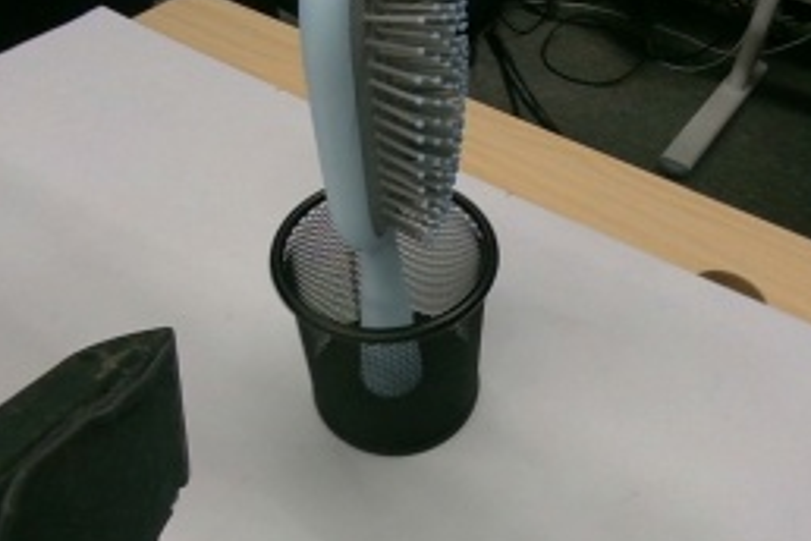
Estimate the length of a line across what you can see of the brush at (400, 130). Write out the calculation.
Real size ≈ 4.3 cm
Edges: (315, 130), (460, 130)
Apparent size = 460 − 315 = 145 px
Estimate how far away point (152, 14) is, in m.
0.607
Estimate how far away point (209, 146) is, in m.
0.462
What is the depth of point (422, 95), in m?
0.194
